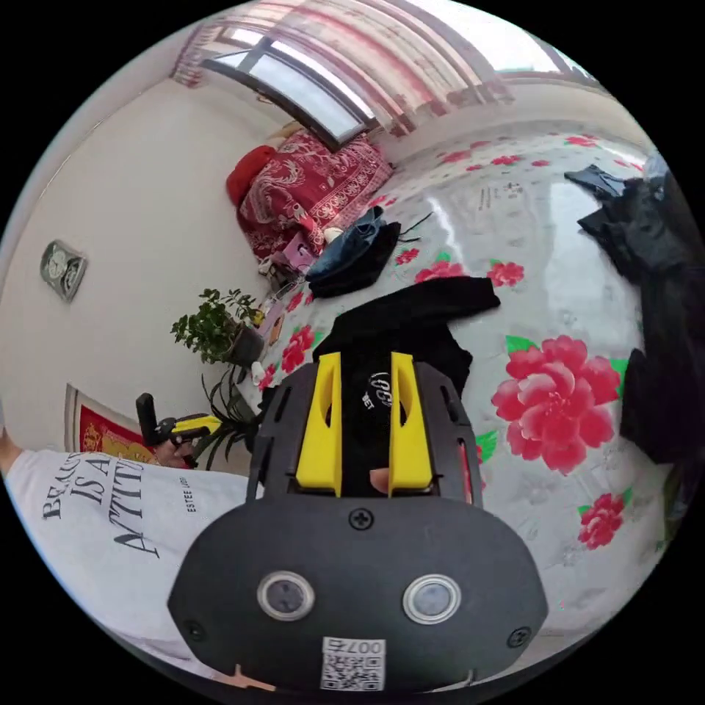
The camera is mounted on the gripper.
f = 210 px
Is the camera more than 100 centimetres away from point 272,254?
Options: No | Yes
Yes
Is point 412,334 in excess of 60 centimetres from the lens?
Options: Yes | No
No
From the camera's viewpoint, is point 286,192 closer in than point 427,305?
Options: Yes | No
No
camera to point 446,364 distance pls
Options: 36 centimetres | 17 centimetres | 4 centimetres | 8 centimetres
36 centimetres
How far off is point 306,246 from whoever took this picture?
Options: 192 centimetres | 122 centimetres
122 centimetres
